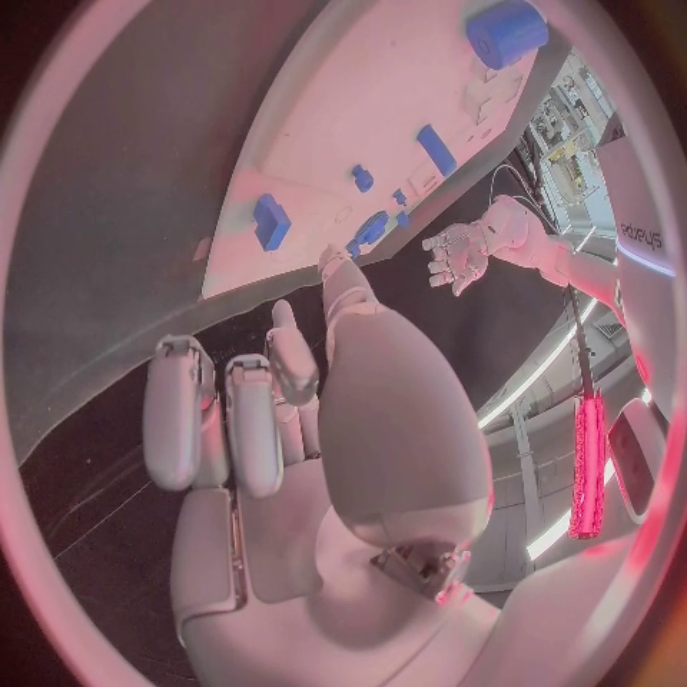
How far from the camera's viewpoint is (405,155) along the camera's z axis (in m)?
0.146

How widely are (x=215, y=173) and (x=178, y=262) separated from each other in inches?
2.35

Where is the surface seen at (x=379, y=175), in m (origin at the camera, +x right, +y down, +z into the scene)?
(0.042, -0.132, 0.161)

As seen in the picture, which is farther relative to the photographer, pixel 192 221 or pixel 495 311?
pixel 495 311

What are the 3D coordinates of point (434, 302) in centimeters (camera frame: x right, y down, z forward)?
(58.9, -19.4, 108.0)

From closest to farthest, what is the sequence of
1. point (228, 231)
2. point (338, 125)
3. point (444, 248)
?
point (338, 125), point (228, 231), point (444, 248)

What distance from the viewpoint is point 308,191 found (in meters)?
0.134

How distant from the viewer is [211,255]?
0.400ft

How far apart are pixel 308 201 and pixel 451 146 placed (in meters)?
0.212

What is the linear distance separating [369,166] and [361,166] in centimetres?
1.5

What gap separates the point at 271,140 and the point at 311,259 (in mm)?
207

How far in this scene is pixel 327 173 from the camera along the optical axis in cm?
11.6

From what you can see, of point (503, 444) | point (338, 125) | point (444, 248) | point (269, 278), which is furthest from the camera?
point (503, 444)

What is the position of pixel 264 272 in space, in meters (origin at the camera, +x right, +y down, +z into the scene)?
(-0.085, -0.065, 0.209)

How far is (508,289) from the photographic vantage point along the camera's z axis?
950mm

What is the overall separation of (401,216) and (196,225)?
1.134 feet

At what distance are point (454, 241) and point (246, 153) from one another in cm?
39.1

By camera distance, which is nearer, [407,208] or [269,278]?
[269,278]

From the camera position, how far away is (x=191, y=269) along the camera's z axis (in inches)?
4.70

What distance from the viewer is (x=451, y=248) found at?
33.3 cm

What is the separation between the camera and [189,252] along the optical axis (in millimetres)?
105

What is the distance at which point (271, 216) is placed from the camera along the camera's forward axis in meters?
0.106

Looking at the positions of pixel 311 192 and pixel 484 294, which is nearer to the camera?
pixel 311 192
